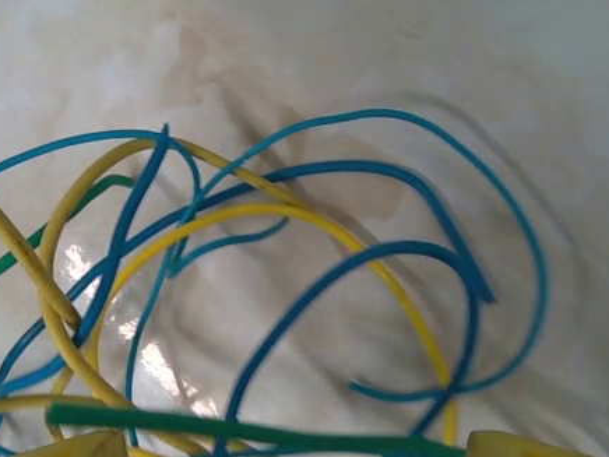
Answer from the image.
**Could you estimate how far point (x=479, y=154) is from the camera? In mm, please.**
138

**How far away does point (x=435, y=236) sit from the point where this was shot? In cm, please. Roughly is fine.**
14

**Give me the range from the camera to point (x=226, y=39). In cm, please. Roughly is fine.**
15

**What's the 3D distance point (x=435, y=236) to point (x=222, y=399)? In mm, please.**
72

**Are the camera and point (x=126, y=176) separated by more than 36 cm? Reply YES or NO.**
NO.

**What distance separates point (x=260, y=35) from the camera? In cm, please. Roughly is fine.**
15

